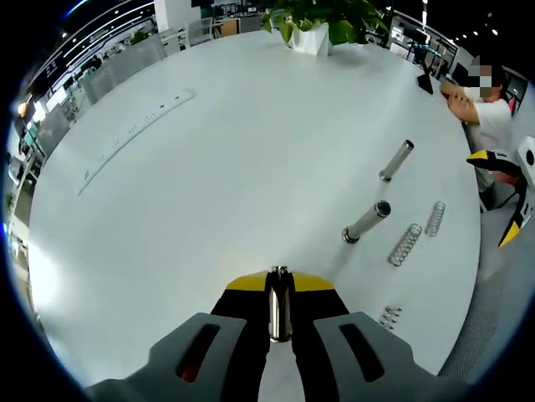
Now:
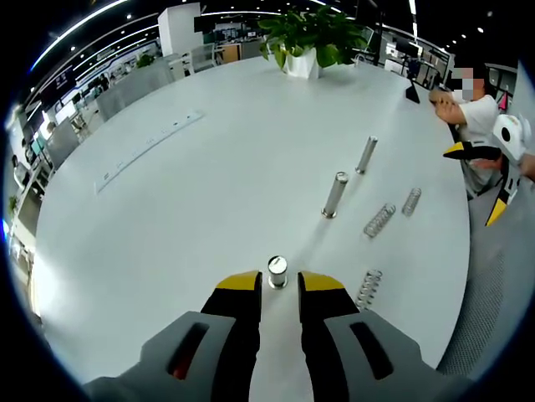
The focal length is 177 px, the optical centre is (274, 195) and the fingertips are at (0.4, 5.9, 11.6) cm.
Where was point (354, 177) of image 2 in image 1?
[377, 186]
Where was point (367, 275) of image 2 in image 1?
[388, 309]
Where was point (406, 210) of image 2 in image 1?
[430, 230]
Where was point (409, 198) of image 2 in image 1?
[433, 215]
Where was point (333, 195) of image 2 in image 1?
[363, 224]
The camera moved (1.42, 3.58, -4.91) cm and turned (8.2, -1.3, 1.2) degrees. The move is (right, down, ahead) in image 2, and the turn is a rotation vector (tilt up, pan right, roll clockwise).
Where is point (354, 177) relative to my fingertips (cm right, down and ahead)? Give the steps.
Match in image 1: (377, 186)
Lens distortion: significant, but it mostly cancels in the depth
Without the rotation = (377, 186) rotated by (-8.2, 1.3, -1.2) degrees = (383, 209)
Shift in y = 209 - 177 = 32 px
Pixels from centre = 209 - 195 = 14 px
Depth = (focal length * move down - pixels from centre * move ahead) / shift = (177 * 3.58 - 14 * (-4.91)) / 32 = (633.66 - (-68.74)) / 32 = 702.4 / 32 = 21.9 cm
Right of the camera: about 10.6 cm
Down from the camera: about -2.4 cm
From the fingertips = (right, down, depth) - fingertips = (10.6, -2.4, 21.9) - (0.4, 5.9, 11.6) = (10.2, -8.3, 10.3) cm
Would the fingertips close on that exact spot? no
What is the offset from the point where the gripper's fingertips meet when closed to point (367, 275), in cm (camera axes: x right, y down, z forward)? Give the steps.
Match in image 1: (388, 309)
Lens distortion: too large to triangulate
Depth by eye: about 14.3 cm
Right of the camera: about 9.0 cm
Down from the camera: about 7.8 cm
From the fingertips = (right, down, depth) - fingertips = (9.0, 7.8, 14.3) - (0.4, 5.9, 11.6) = (8.6, 1.9, 2.7) cm
Would the fingertips close on that exact spot? no
